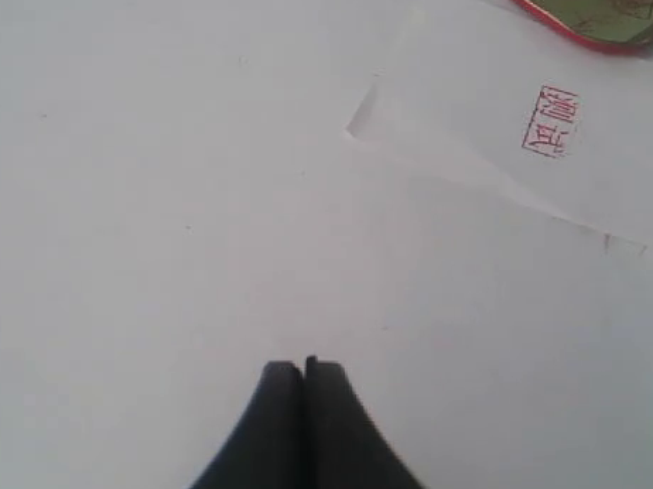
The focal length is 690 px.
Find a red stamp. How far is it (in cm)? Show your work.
Location: (554, 118)
Endpoints: (531, 115), (574, 129)
Apparent size = √((574 - 531)² + (129 - 115)²) = 45 px
Physical size ≈ 1.8 cm
Depth = focal length × physical size / apparent size = 690 × 1.8 / 45 = 27.6 cm
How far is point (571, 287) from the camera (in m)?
0.251
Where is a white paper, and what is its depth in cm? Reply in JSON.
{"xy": [454, 109], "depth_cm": 29.9}
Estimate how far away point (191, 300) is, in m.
0.245
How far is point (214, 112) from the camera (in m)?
0.296
